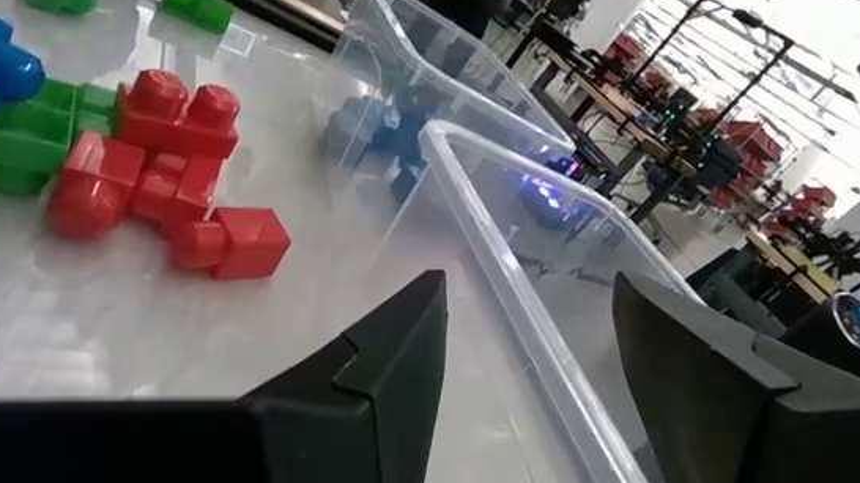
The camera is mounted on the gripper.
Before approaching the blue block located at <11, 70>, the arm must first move 9.1 inches left and 1.4 inches up.
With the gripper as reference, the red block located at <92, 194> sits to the left.
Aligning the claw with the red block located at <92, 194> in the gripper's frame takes 8.2 inches left and 1.0 inches down.
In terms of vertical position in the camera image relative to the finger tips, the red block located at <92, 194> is further up.
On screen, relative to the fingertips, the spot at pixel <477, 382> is lower.
